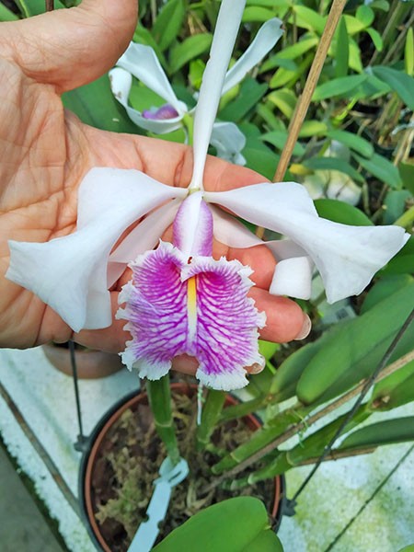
Estimate the orchid flower @ [174, 106]'s real width, not how big it looks in the image. No need to be exact. Reply in plain English. I'd put it at 11 centimeters.
Give me the width of the pot rim, please. No need to be exact. Reply in plain English. Around 14 centimeters across.
Give an estimate of the distance between the orchid flower @ [174, 106] and the pot rim @ [102, 433]. No need to be exact. Reply in plain English. Roughly 23 centimeters.
camera to the orchid flower @ [174, 106] distance pls
No need to be exact. Reply in plain English. Maybe 54 centimeters.
depth from camera for the pot rim
No need to be exact. Reply in plain English. The pot rim sits about 57 centimeters away.
